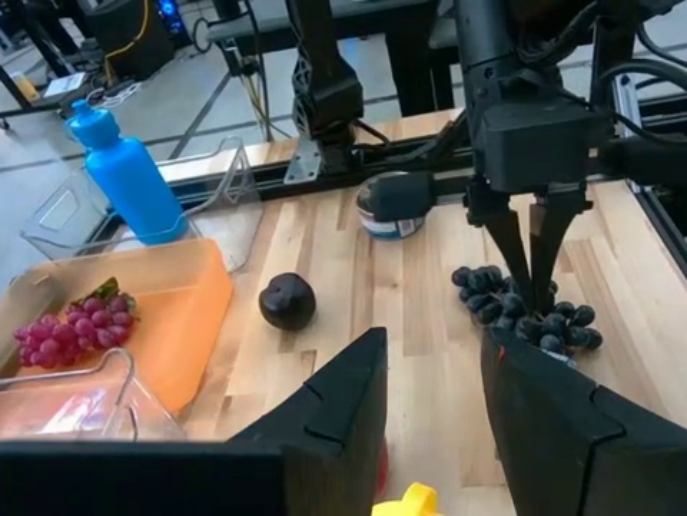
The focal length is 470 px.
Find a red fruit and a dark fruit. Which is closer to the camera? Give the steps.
Red fruit: at (93, 306), depth ≈ 51.4 cm
Dark fruit: at (286, 301), depth ≈ 46.3 cm
Comparison: 46.3 < 51.4
Closer: dark fruit
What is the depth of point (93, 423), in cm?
43.7
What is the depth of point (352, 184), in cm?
67.0
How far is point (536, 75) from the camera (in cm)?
26.1
